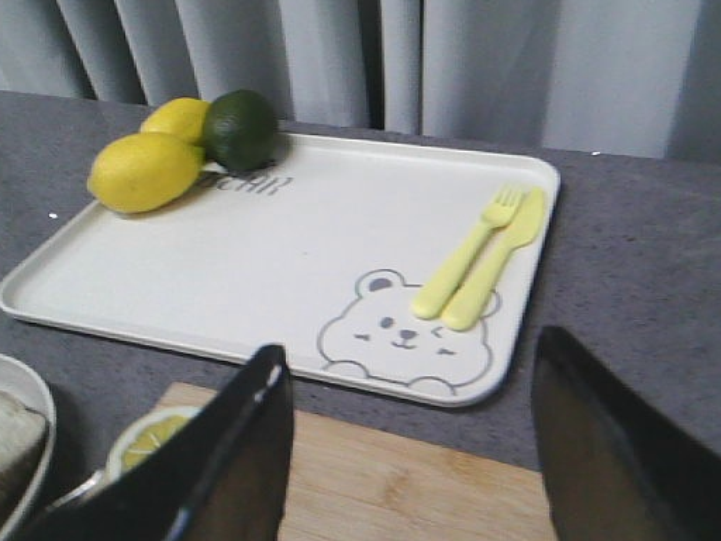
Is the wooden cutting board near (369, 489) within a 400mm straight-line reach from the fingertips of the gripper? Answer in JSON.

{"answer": true}

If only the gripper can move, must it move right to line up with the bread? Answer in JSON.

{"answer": false}

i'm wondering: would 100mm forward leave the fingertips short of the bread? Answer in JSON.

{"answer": true}

